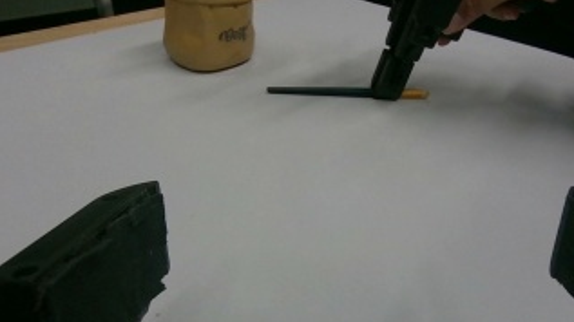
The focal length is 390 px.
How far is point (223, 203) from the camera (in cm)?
23.0
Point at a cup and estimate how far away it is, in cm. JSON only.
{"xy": [209, 17], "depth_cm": 33.8}
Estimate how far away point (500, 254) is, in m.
0.224
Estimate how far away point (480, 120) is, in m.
0.356
